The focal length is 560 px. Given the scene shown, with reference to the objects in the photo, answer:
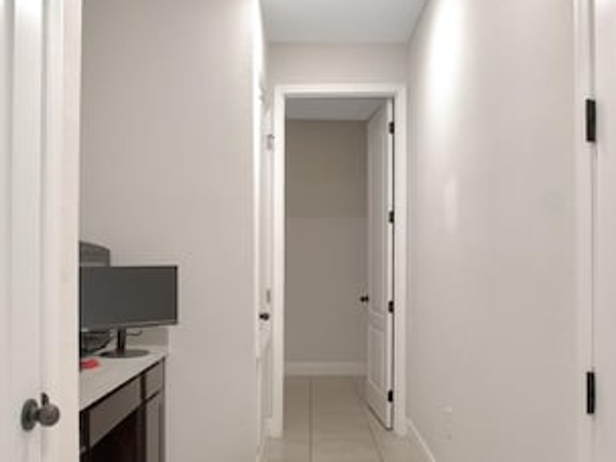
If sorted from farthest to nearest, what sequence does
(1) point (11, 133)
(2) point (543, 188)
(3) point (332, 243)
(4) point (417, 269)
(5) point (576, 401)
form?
(3) point (332, 243)
(4) point (417, 269)
(2) point (543, 188)
(5) point (576, 401)
(1) point (11, 133)

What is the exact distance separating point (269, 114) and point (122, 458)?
8.25ft

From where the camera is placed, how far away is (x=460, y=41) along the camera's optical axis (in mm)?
2765

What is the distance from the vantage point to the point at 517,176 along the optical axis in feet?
6.51

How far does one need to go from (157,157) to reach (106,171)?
298mm

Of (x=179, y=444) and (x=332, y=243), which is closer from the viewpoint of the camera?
(x=179, y=444)

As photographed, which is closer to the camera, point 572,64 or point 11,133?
point 11,133

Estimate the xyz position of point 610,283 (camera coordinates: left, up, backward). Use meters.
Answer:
(-0.69, -0.12, -1.31)

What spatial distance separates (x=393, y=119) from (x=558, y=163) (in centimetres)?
276

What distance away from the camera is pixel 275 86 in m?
4.20

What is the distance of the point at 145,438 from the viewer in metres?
2.66

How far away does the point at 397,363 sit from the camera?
13.7 ft

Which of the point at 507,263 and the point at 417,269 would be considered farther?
the point at 417,269

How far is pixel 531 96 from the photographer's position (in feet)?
6.10

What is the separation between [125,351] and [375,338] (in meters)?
2.50

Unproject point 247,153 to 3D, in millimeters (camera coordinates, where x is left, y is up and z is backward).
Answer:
(342, 420, -3144)

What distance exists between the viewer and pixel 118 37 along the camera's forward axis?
3.17 metres

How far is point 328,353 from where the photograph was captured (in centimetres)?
636

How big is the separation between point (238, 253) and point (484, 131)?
1453 millimetres

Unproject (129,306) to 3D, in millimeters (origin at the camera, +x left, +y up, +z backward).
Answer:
(915, -389, -2833)

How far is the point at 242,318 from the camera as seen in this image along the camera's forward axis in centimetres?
313

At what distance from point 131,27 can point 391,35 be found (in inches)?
72.6

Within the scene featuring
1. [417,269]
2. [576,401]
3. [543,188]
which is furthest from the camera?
[417,269]
